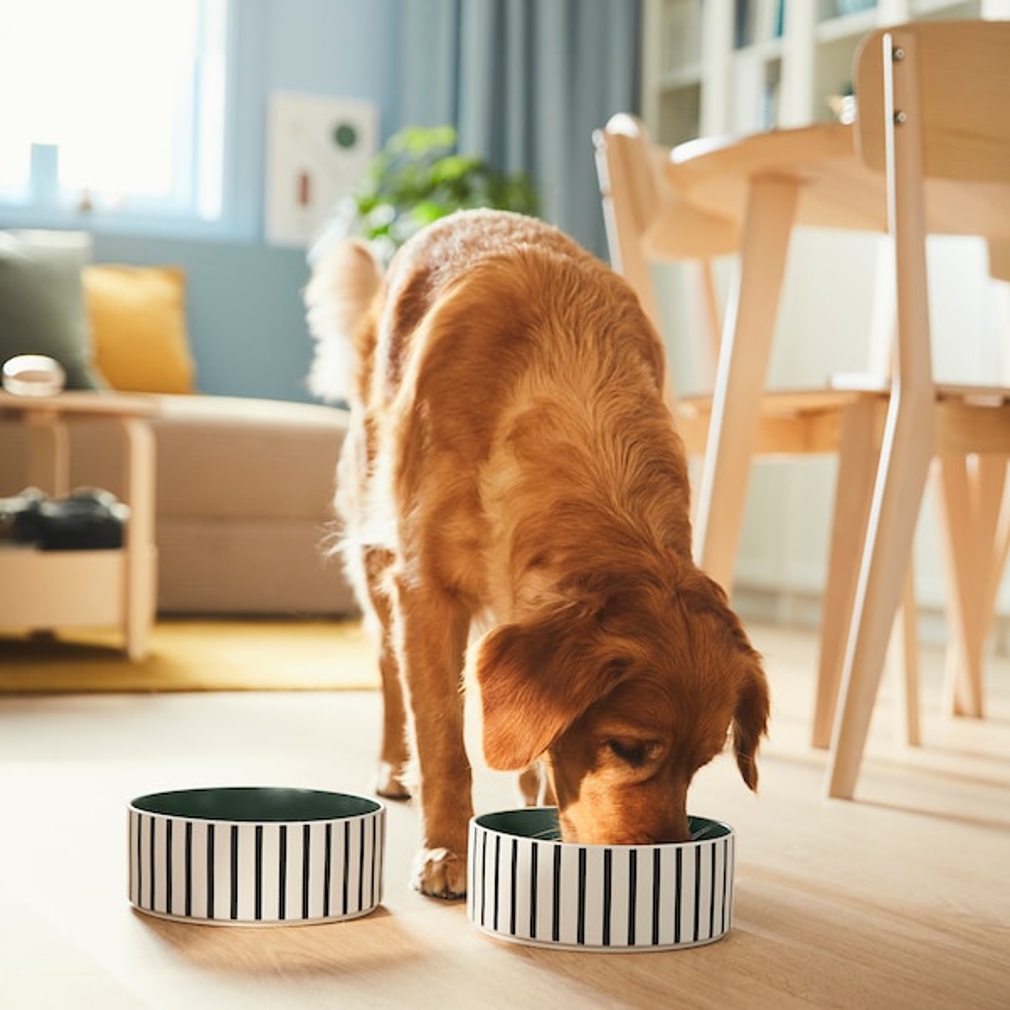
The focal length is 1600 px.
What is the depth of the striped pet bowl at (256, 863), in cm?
145.2
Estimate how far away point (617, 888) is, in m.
1.416
